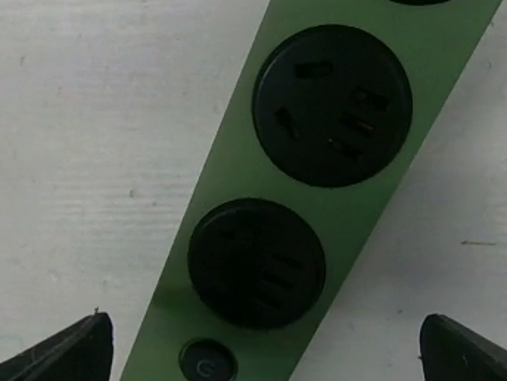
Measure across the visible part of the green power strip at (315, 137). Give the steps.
Real size: about 4.5 cm
Endpoints: (233, 92), (399, 185)
Size in pixels = sqrt((399 - 233)^2 + (185 - 92)^2) = 190 px
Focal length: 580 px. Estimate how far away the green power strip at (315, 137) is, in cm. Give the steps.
Depth = focal length * real size / size in pixels = 580 * 4.5 / 190 = 13.7 cm
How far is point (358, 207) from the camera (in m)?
0.142
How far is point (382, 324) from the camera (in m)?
0.183
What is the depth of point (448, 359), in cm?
12.9
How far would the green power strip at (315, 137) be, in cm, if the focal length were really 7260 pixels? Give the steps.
Depth = focal length * real size / size in pixels = 7260 * 4.5 / 190 = 171.9 cm
